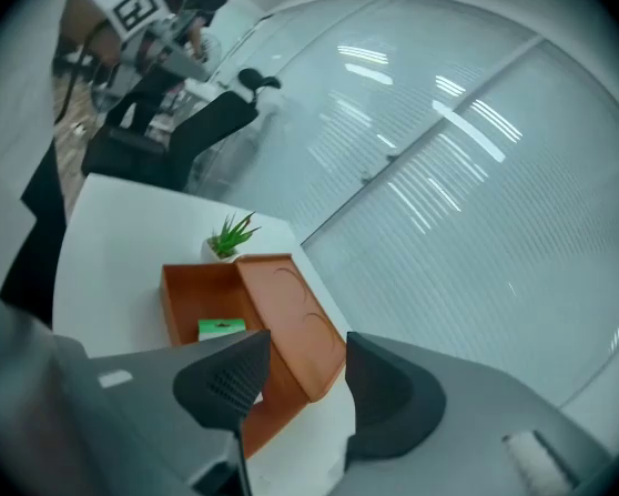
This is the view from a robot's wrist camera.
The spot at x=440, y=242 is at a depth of 0.380 meters.
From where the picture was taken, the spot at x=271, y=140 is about 0.812 meters away.
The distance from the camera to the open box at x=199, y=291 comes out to 0.239 meters.
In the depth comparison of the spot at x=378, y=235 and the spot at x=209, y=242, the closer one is the spot at x=209, y=242.
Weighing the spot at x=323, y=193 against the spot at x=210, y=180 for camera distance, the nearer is the spot at x=323, y=193.
